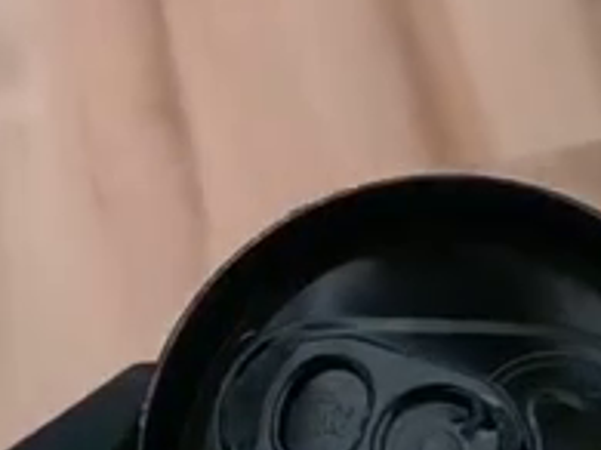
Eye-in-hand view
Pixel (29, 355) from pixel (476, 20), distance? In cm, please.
It's about 17.8cm.
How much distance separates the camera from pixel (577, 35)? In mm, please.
It's 323mm away.
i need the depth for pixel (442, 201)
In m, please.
It's roughly 0.096m from the lens.
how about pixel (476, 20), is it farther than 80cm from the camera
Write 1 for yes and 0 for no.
0
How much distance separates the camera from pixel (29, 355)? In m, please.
Maybe 0.303m.
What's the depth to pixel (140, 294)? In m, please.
It's 0.307m away.
